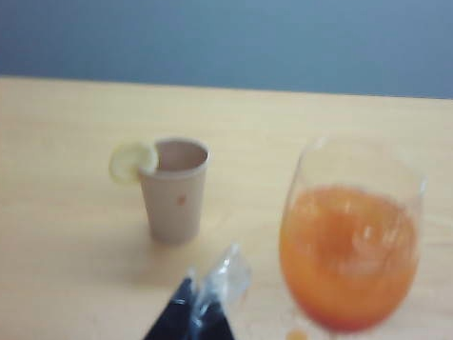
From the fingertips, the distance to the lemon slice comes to 334 millimetres.
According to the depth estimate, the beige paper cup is 416 millimetres from the camera.
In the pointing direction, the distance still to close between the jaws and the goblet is 105 millimetres.
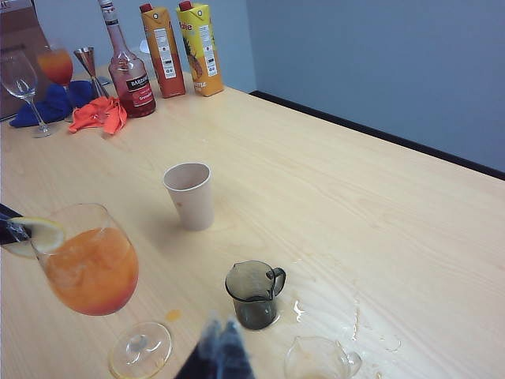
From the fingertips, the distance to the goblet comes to 256 millimetres.
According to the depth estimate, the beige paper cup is 528 millimetres from the camera.
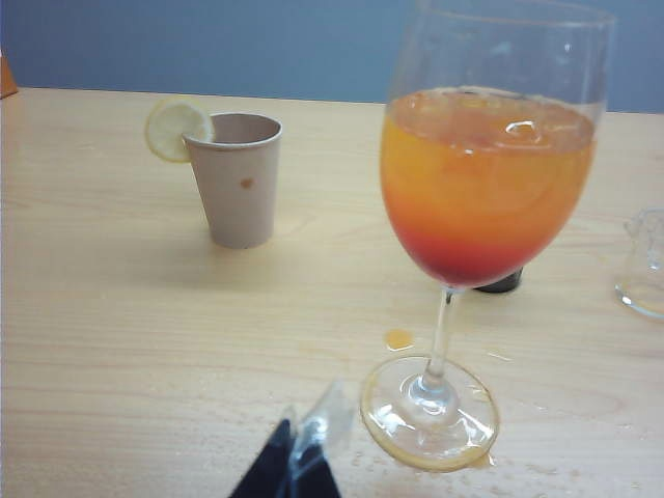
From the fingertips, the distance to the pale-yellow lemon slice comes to 293 millimetres.
